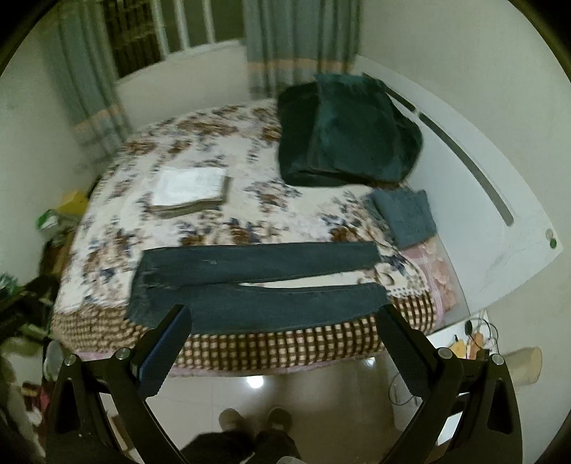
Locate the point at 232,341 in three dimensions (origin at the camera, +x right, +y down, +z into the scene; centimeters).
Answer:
(-14.0, 27.7, 53.6)

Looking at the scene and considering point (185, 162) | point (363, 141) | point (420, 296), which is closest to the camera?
point (420, 296)

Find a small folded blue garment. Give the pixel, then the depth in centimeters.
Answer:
(407, 217), 74.8 centimeters

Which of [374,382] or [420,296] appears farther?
[374,382]

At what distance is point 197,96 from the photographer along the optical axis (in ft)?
4.946

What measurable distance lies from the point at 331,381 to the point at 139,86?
8.557ft

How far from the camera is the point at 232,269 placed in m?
0.687

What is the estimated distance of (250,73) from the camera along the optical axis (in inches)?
53.85

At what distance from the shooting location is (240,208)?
849 mm

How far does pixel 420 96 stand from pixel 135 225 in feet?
4.871

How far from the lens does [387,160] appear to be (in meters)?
0.809

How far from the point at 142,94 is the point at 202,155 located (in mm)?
1255

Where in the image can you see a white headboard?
(481, 178)

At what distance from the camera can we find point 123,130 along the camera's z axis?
147.4cm

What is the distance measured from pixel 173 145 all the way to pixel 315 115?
2.873 ft

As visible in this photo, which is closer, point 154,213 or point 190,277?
point 190,277

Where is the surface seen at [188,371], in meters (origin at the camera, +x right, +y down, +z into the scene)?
(-0.297, 0.413, 0.543)

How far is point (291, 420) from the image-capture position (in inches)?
28.81

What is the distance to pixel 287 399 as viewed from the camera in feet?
2.649
